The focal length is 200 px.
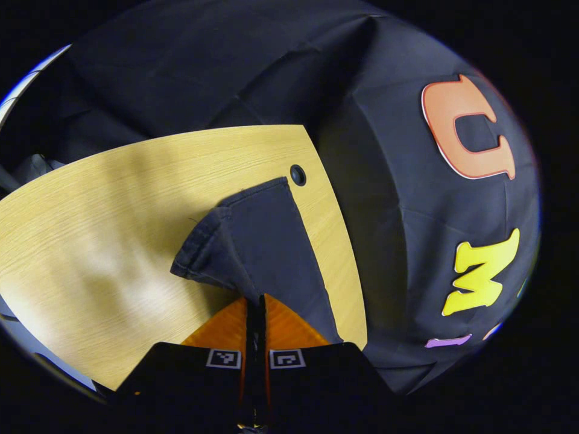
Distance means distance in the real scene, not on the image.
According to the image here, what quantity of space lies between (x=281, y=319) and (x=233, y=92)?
2.196 ft

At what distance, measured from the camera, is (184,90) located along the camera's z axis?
15.80 inches

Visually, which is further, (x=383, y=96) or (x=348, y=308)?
(x=348, y=308)

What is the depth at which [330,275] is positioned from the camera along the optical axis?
0.467 m

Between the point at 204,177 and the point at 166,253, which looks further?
the point at 204,177

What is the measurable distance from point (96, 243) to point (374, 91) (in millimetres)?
621

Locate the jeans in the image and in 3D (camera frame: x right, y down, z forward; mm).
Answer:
(268, 241), at (-35, 46, 317)

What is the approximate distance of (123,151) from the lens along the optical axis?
0.164 metres

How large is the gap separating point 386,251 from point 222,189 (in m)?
0.515

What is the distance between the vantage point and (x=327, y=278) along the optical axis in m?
0.455

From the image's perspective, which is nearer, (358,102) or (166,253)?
(166,253)

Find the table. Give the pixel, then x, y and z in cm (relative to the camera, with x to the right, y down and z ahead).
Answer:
(105,217), at (-20.2, -0.1, 14.3)

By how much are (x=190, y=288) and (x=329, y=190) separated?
0.451m

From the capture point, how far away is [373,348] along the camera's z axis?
2.440 feet

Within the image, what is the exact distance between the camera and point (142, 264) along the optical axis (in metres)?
0.167

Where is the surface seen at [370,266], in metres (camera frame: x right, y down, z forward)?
(0.281, 0.189, 0.605)

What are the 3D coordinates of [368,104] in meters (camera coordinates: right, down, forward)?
(0.210, -0.316, 0.379)

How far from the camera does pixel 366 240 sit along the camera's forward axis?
57.1 centimetres

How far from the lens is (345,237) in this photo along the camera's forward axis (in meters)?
0.569
